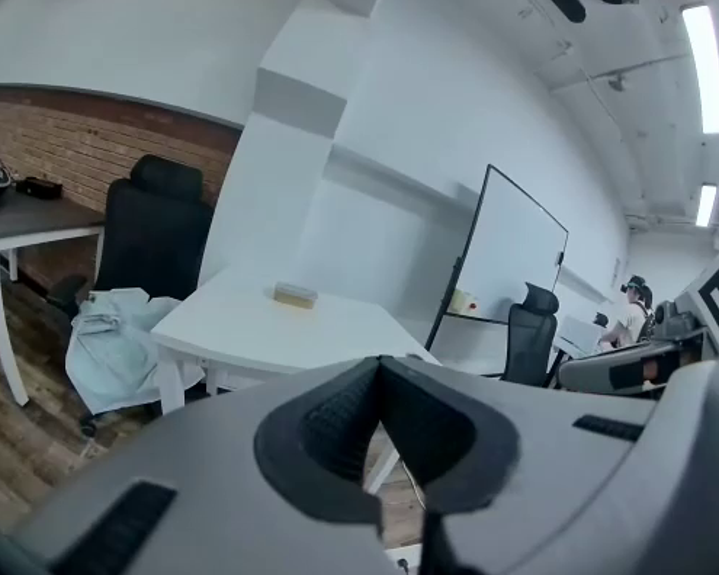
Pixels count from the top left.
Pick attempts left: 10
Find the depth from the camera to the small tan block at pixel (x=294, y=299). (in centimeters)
Approximately 78.9 centimeters.
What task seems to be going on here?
Unclear, possibly approaching a table
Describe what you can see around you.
You are in a bright, white-walled room with a brick section on the left and wood-look flooring. A white table with a small yellowish box on it stands ahead, with black office chairs and a framed whiteboard nearby. A person in a dark cap is in the background on the right, and grey machine parts with a dark gripper fill the foreground.
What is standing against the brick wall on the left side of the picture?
It is a black office chair with a headrest.
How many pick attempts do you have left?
I have 10 pick attempts left.
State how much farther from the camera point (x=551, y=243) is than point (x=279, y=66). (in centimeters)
Approximately 76.3 centimeters.
